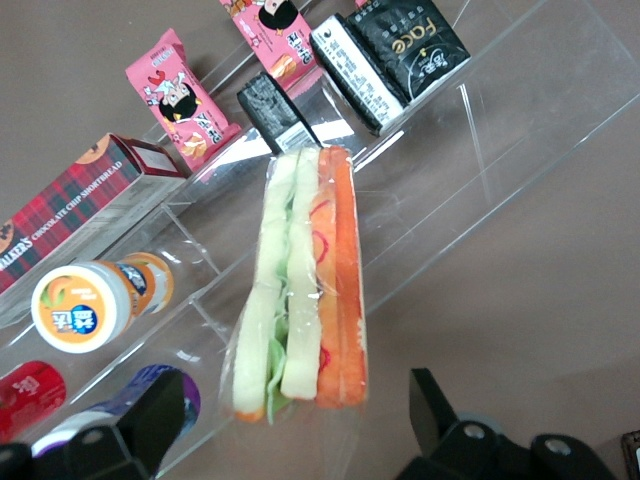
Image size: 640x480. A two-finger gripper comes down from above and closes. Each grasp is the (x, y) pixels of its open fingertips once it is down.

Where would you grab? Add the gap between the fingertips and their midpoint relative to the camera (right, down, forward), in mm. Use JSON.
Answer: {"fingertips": [[235, 260], [385, 258]], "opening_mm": 72, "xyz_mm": [-7, 9, 185]}

